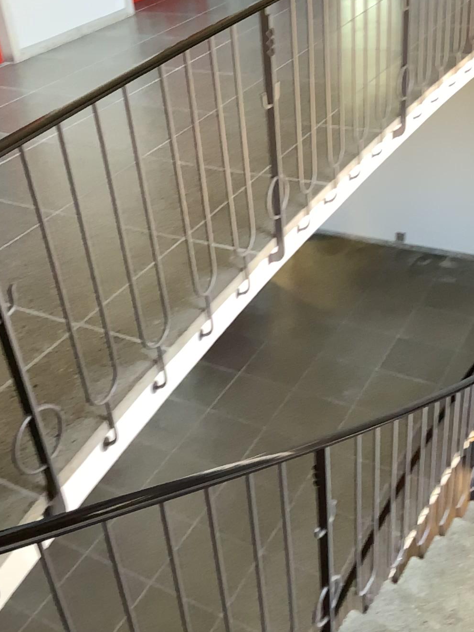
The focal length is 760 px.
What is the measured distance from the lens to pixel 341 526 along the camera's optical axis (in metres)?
2.56

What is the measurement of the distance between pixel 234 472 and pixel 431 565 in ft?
5.90

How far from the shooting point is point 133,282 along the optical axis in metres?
2.85

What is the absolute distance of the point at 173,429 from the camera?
8.80 feet

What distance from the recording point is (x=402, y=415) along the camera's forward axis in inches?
111

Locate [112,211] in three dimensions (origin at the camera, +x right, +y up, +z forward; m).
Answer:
(-0.42, 0.35, 2.55)

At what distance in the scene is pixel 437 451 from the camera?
3403 millimetres

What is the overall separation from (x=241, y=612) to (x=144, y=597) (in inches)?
16.9

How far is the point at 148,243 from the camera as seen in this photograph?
2.58 m

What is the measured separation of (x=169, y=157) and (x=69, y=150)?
4.86 feet

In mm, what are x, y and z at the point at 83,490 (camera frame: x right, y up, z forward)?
(-441, -502, 2212)

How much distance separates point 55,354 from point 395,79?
2368 millimetres

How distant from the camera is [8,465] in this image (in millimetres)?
2173

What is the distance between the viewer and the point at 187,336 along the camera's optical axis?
2.70 metres

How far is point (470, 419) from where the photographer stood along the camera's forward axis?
3.92 metres

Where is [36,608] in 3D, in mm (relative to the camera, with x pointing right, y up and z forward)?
(-484, -709, 1874)
